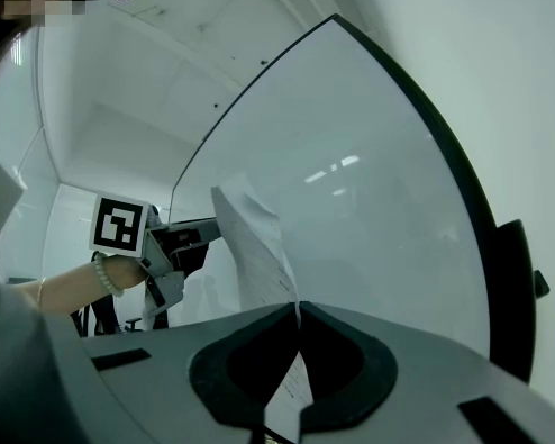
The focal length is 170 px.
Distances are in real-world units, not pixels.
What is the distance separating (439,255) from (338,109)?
209mm

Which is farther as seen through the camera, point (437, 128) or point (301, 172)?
point (301, 172)

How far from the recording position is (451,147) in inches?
3.74

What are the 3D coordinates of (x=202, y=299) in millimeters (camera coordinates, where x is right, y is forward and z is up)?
(-197, 410, -199)

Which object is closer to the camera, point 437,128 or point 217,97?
point 437,128

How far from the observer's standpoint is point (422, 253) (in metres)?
0.107

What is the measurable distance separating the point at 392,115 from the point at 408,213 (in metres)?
0.110

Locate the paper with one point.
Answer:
[251, 243]

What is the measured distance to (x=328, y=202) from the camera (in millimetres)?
183

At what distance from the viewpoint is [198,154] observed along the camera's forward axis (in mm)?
706

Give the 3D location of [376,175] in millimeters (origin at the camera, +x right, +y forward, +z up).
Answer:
(97, 146, 46)

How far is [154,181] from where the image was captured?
2.687 metres

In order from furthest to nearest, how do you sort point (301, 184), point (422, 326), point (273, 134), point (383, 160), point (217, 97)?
point (217, 97)
point (273, 134)
point (301, 184)
point (383, 160)
point (422, 326)

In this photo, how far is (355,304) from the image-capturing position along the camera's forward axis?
0.141 metres

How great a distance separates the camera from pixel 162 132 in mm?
2750

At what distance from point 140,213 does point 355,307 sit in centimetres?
26.4

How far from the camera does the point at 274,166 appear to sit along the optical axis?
0.883 feet

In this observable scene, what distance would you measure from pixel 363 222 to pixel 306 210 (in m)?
0.074
